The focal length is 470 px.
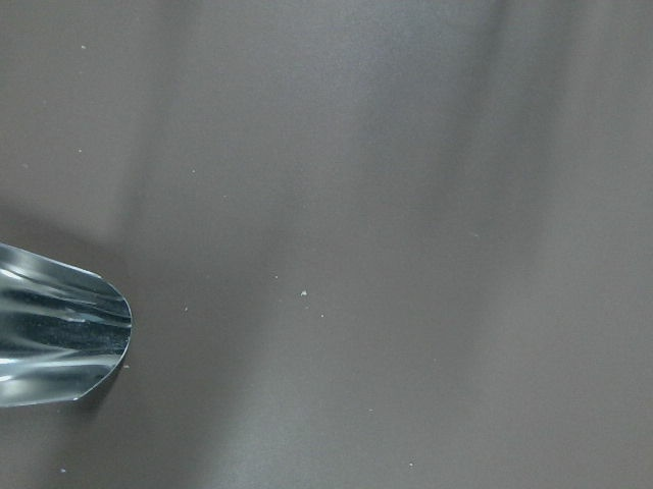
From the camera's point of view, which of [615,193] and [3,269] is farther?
[615,193]

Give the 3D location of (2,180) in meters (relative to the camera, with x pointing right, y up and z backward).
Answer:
(-0.199, 0.038, -0.288)

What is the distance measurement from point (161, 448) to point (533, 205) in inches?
10.69

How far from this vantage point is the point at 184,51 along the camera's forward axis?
0.292 m

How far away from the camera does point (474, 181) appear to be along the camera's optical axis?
0.960 feet

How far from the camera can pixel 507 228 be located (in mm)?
292

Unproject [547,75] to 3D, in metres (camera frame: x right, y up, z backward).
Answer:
(0.138, 0.105, -0.296)

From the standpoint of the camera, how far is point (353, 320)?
28.8cm

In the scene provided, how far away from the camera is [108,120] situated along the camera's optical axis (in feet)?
0.952

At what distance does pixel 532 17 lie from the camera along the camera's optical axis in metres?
0.297

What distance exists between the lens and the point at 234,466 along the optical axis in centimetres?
28.4

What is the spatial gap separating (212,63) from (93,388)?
208 millimetres

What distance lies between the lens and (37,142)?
0.948 ft

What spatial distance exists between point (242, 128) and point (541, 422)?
10.13 inches

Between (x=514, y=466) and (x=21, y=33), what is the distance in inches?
15.93

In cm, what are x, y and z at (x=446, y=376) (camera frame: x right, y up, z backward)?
(7.2, -8.2, -28.8)

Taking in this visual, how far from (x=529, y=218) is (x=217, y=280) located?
0.196m

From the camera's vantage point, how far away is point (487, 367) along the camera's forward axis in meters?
0.289

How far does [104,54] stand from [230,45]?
0.255 feet
